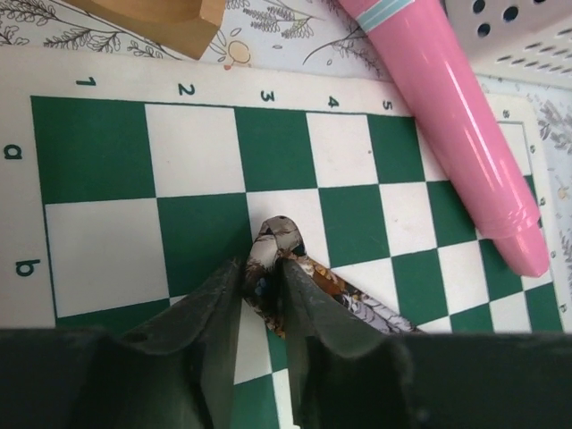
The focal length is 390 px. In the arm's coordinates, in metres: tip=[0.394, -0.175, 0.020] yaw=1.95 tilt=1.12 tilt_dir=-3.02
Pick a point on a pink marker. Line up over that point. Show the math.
Pink marker: pixel (404, 24)
Where the gripper would land: (257, 266)
Offset right in the picture ~ 0.064 m
Offset up in the picture ~ 0.113 m
Picture right, in the arm's axes = (cos(yaw), sin(yaw)) = (cos(1.95), sin(1.95)) = (-0.370, 0.929)
Picture up, in the arm's axes = (-sin(yaw), cos(yaw)) = (-0.929, -0.370)
Move = offset right * picture right + offset up * picture up = 0.064 * (-0.370, 0.929) + 0.113 * (-0.929, -0.370) = (-0.129, 0.018) m
Target = tip + move = (0.394, -0.175) + (-0.129, 0.018) = (0.265, -0.157) m
Distance to move = sqrt((-0.129)**2 + 0.018**2) = 0.130 m
Already lined up (within 0.02 m)? 0.130 >= 0.02, so no
